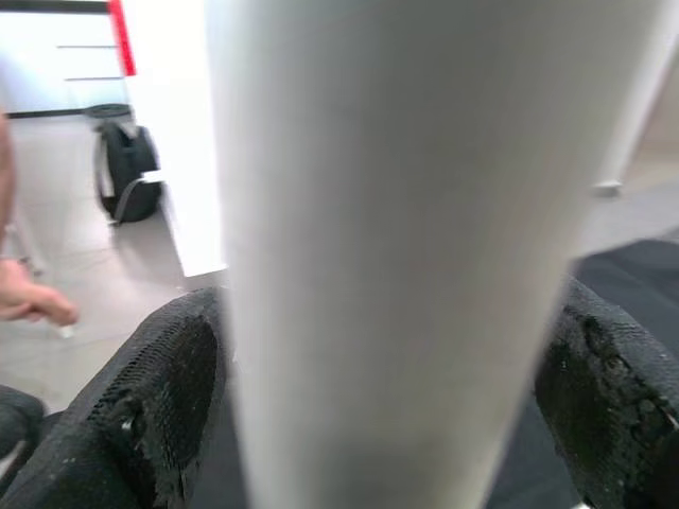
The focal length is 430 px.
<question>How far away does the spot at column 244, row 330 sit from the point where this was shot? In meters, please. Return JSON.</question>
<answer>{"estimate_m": 0.059}</answer>
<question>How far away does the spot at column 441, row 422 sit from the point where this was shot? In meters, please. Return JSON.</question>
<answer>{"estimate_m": 0.061}</answer>
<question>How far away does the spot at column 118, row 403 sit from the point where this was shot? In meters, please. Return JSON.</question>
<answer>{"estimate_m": 0.059}</answer>
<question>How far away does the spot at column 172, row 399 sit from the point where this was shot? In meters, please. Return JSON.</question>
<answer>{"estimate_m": 0.066}</answer>
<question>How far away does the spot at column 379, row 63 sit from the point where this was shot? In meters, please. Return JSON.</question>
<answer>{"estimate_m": 0.037}</answer>
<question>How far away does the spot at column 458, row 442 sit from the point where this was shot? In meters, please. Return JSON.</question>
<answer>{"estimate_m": 0.068}</answer>
